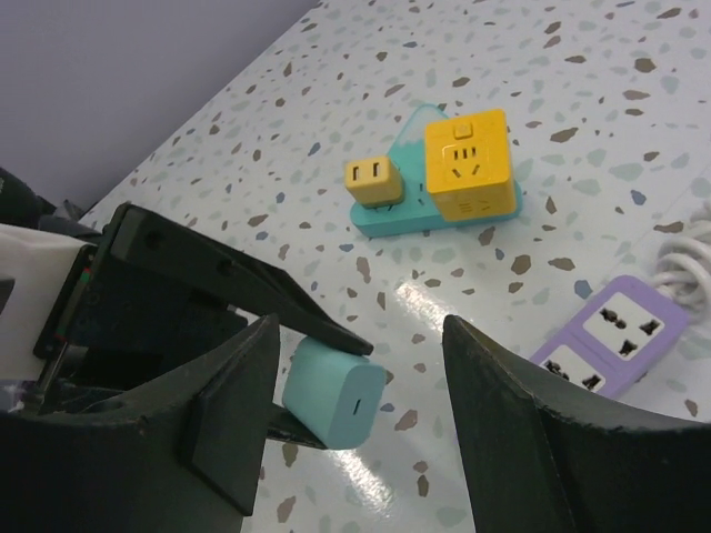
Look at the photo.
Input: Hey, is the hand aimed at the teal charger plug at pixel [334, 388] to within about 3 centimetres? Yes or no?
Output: No
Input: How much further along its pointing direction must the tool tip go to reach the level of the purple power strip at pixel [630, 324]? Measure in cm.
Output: 6.6 centimetres
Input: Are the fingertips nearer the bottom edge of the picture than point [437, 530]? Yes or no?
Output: No
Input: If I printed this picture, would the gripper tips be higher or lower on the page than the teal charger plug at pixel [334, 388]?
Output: Higher
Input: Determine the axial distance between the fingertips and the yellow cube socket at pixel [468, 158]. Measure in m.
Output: 0.179 metres
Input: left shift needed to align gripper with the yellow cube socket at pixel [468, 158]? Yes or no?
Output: No
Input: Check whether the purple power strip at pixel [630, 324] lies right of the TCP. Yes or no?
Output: Yes
